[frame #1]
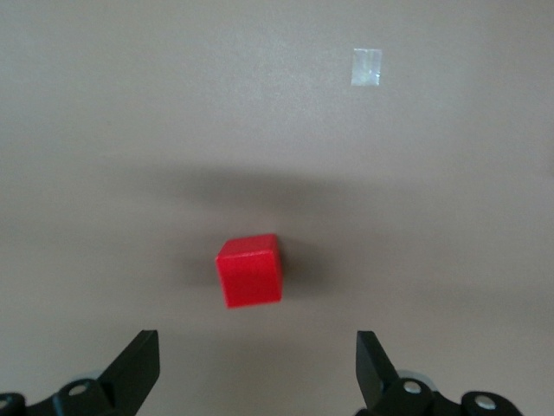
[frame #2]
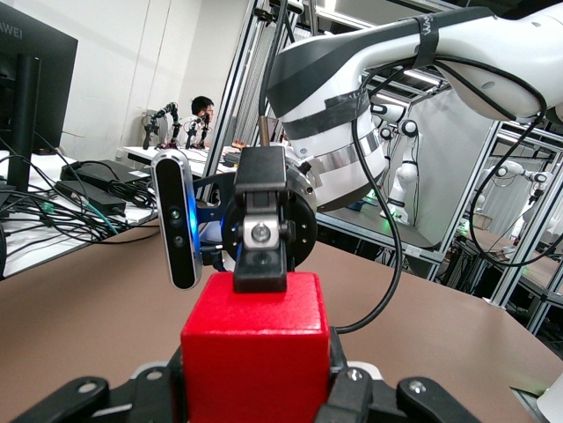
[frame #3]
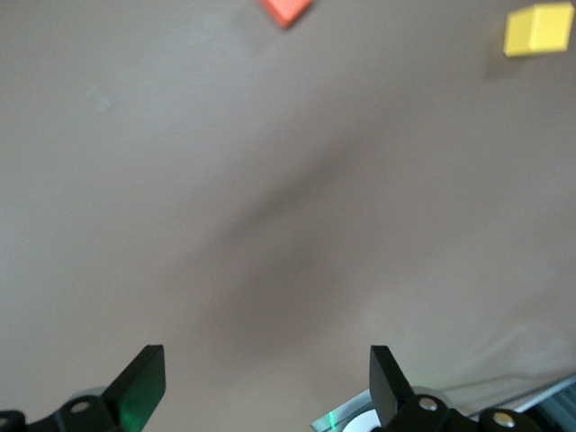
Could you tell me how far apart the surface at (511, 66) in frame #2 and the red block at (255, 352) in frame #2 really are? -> Roughly 40.6 cm.
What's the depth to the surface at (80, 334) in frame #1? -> Roughly 35.8 cm.
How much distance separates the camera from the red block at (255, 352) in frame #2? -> Roughly 11.0 cm.
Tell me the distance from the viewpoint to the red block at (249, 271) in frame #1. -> Roughly 28.5 cm.
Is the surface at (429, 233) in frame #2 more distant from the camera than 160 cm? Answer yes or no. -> Yes.
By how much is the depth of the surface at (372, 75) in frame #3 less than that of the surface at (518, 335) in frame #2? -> 54.5 cm.
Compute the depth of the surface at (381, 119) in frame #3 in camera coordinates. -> Roughly 48.2 cm.
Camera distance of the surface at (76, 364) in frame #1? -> Roughly 36.8 cm.
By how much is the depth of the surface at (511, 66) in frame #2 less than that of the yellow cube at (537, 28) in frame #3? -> 6.7 cm.
